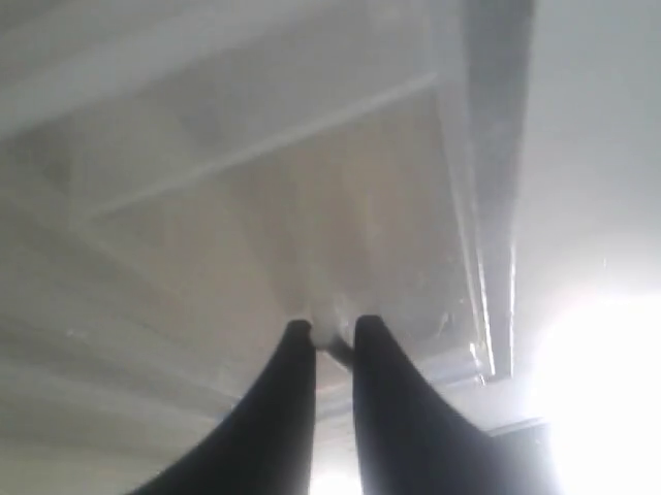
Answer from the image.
1. Work out how far the point at <242, 473> is from the camera's viewpoint.
[A] 6 centimetres [B] 2 centimetres [C] 4 centimetres [D] 11 centimetres
[A]
2. What is the depth value of the point at <400, 442>?
[A] 7 centimetres [B] 3 centimetres [C] 5 centimetres [D] 2 centimetres
[A]
3. How far is the point at <410, 425> from where the picture was taken?
[A] 7 centimetres [B] 5 centimetres
[A]
4. I'd like to know the distance between the point at <432, 401> and the point at <242, 473>.
[A] 2 centimetres [B] 3 centimetres
[B]
